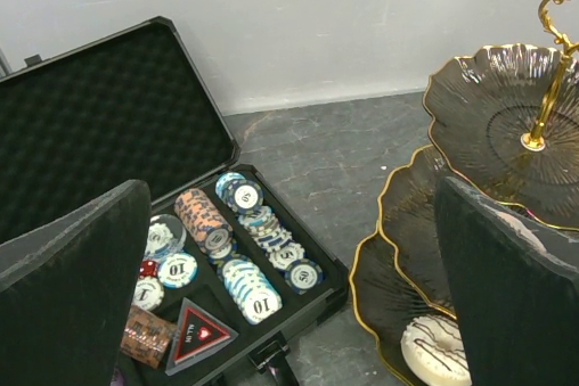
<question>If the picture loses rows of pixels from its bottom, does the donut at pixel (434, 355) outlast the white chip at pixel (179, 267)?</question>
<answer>no</answer>
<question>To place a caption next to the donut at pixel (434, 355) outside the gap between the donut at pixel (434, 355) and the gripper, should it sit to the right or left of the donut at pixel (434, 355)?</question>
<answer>right</answer>
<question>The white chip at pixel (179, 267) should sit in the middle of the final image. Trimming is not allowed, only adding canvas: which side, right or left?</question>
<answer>left</answer>
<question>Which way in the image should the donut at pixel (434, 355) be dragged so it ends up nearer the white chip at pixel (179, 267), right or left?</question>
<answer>left</answer>
